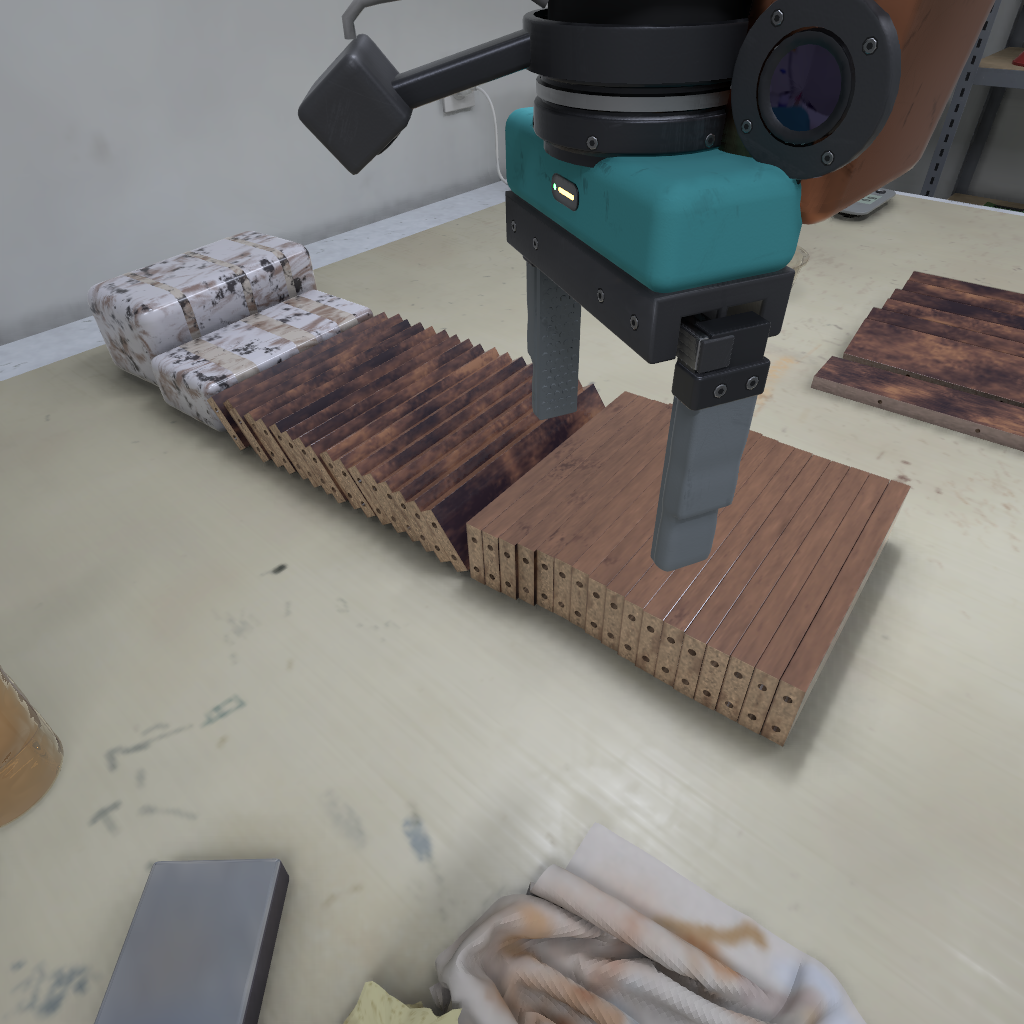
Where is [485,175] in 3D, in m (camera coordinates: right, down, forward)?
(-0.058, -0.736, 1.515)

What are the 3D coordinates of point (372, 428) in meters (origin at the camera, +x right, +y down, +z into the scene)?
(-0.132, -0.079, 0.655)

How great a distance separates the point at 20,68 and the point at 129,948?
3.358 ft

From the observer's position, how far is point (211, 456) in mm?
720

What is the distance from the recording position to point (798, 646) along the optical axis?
0.444 metres

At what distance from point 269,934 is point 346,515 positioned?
356mm

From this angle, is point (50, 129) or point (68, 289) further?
point (68, 289)

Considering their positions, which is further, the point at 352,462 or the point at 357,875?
the point at 352,462

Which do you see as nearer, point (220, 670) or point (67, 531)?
point (220, 670)

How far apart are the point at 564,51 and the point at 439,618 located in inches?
16.65

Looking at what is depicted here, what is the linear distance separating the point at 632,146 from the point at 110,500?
25.33 inches

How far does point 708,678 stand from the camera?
0.459 m

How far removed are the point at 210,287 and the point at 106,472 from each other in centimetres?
24.9

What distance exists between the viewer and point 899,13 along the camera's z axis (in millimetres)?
150

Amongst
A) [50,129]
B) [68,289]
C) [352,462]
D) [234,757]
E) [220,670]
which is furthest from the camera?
[68,289]

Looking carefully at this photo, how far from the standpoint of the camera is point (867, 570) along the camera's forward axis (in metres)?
0.490

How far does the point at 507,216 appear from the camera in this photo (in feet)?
0.879

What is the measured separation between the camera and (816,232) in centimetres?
119.3

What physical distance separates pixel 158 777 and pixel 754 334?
1.465ft

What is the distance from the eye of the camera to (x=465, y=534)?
57.4 centimetres

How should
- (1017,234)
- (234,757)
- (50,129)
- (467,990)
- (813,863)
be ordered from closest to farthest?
1. (467,990)
2. (813,863)
3. (234,757)
4. (50,129)
5. (1017,234)

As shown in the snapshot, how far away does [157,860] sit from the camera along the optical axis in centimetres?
40.6

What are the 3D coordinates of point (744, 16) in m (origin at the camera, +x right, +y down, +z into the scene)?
(0.061, -0.130, 0.182)
